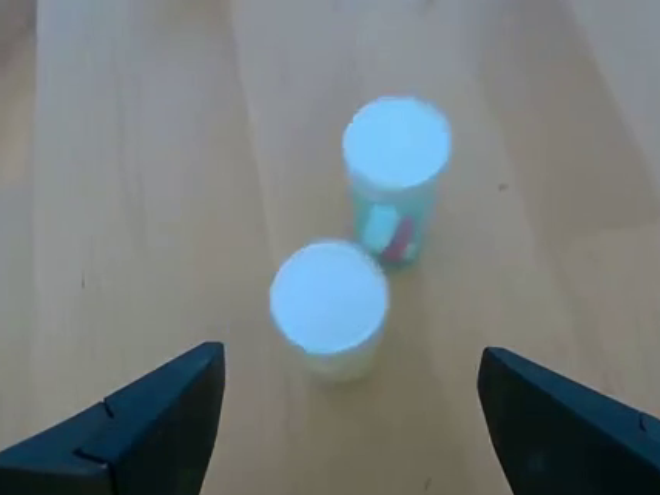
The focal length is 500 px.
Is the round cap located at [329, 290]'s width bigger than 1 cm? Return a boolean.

True

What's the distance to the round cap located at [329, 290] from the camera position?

About 11.5 cm

